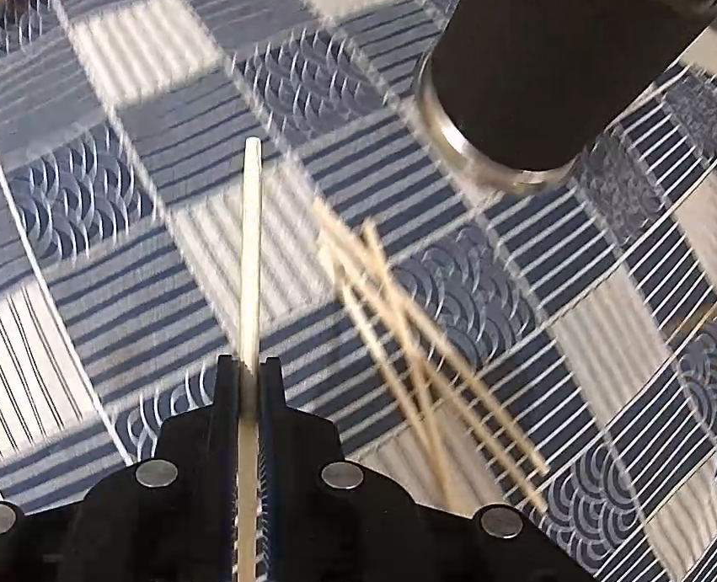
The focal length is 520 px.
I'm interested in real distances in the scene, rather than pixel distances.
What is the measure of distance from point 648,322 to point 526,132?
151mm

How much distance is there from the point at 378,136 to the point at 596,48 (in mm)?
138

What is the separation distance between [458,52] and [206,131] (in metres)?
0.143

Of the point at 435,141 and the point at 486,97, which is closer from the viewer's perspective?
the point at 486,97

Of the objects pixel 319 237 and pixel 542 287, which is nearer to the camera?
pixel 319 237

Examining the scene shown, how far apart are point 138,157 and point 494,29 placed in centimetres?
19.4

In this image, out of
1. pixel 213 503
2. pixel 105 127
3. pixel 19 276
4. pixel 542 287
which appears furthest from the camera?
pixel 542 287

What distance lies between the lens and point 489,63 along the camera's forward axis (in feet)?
0.751

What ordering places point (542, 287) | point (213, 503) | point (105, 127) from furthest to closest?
point (542, 287) → point (105, 127) → point (213, 503)

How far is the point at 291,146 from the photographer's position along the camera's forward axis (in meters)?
0.273

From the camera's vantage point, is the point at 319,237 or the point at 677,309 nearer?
the point at 319,237

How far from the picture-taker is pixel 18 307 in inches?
8.71

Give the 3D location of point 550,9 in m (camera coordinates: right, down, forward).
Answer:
(0.084, -0.109, 0.179)

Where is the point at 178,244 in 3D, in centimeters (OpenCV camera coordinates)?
(-9.0, -2.3, 24.7)

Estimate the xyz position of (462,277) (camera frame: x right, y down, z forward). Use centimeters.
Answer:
(5.6, -0.7, 27.6)

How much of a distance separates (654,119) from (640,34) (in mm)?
217

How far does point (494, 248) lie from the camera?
285 mm

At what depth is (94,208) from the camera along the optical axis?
24.2 centimetres

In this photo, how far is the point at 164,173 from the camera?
0.835 ft

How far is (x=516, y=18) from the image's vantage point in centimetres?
19.6

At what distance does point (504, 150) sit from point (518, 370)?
0.117 metres

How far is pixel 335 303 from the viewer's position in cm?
25.8

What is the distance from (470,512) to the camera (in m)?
0.248
